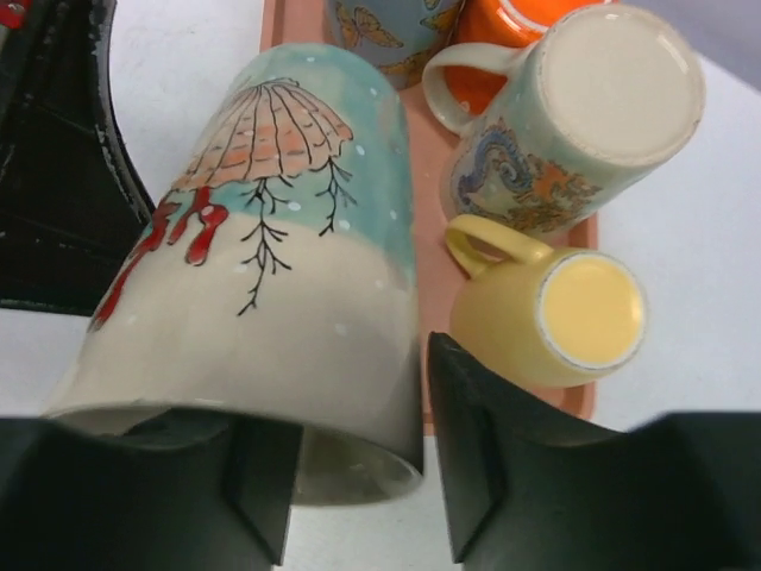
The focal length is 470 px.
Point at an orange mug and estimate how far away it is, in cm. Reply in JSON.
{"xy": [503, 23], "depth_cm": 25.2}
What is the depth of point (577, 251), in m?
0.215
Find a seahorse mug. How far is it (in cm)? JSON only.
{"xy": [601, 101], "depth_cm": 18.7}
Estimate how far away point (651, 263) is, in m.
0.348
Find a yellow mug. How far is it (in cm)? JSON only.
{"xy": [548, 315], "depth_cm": 20.8}
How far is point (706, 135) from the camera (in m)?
0.368
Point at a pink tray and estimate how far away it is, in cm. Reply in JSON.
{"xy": [291, 20], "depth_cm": 32.7}
